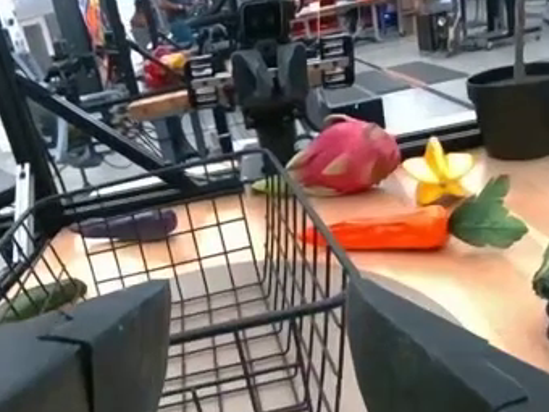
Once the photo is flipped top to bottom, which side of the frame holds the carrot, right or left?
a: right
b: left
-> a: right
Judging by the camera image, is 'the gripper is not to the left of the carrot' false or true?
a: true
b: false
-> b: false
